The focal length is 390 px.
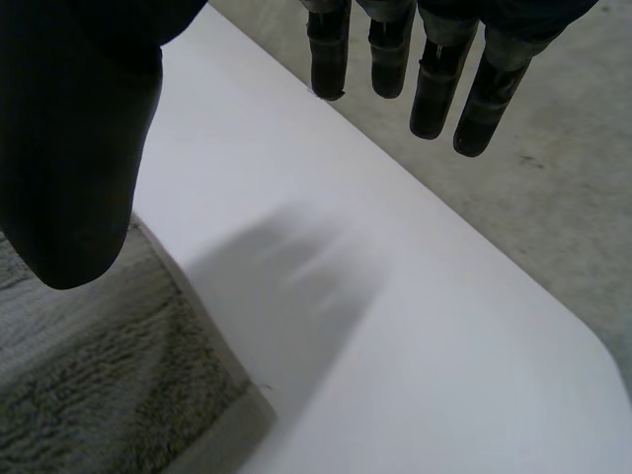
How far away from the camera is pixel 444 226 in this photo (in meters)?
0.461

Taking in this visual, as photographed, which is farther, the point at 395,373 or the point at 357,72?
the point at 357,72

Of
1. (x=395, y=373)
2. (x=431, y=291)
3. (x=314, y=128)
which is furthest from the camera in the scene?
(x=314, y=128)

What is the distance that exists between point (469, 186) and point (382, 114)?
152mm

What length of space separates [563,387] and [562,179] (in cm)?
24.8

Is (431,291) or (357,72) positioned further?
(357,72)

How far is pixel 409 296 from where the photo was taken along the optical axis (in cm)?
30.1

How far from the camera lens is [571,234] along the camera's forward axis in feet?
1.565

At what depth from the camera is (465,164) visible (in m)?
0.506

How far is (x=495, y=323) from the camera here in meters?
0.350

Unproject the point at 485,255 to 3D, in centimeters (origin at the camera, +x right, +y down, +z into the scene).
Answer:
(20.8, 2.6, 46.8)

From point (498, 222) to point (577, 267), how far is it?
108 millimetres

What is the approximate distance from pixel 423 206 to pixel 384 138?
0.429 feet

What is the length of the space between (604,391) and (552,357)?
77 mm

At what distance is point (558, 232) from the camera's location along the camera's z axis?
482 millimetres

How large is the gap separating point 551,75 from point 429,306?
32.4cm

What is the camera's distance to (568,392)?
1.113 feet

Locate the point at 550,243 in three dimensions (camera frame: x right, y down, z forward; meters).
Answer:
(0.302, 0.012, 0.490)

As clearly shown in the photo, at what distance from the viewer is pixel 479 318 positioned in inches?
13.39

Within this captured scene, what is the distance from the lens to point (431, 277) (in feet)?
1.123

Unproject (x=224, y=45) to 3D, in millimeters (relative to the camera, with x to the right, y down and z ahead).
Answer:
(-113, -243, 500)

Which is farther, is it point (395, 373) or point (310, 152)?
point (310, 152)

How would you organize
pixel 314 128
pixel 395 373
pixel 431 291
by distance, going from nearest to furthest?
pixel 395 373, pixel 431 291, pixel 314 128
